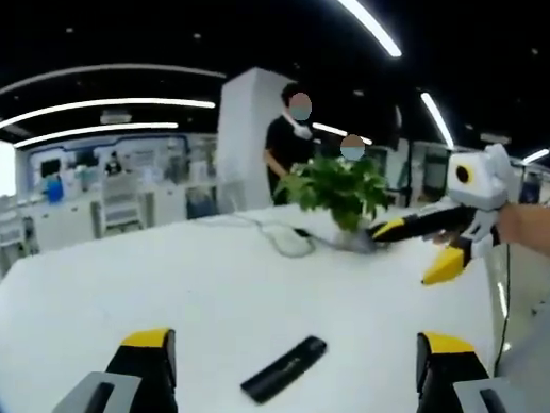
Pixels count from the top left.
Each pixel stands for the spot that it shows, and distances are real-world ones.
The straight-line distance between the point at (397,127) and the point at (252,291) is 1.865 m.
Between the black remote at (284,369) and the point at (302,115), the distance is 1.725 m.
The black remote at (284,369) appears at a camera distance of 0.254 m.
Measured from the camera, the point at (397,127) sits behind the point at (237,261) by 1.047 m.
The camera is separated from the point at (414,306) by 0.385 m.
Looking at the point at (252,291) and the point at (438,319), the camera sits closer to the point at (438,319).
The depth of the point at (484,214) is 0.174 m.
